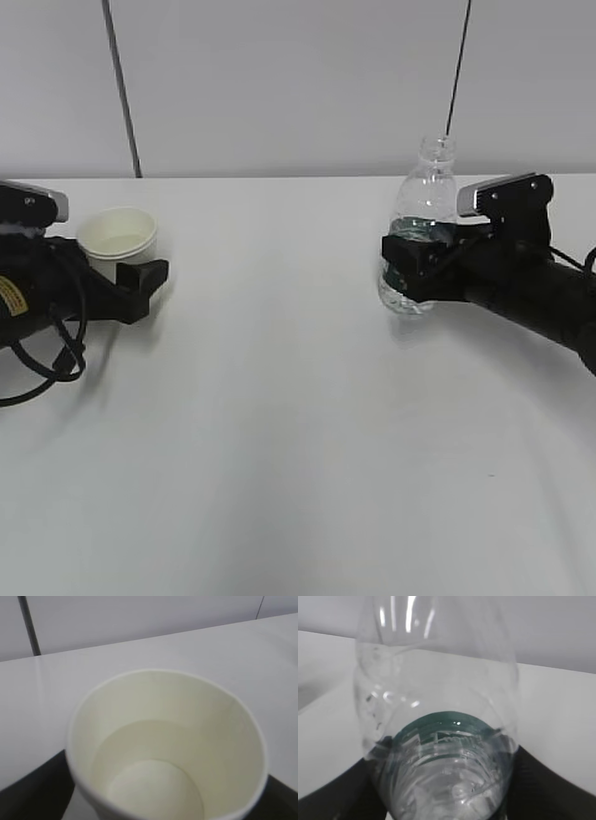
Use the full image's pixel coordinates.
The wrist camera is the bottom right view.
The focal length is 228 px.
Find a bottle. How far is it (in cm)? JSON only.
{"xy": [438, 689], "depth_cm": 31.5}
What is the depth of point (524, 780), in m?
0.085
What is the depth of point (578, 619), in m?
0.275
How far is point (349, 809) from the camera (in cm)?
6.5
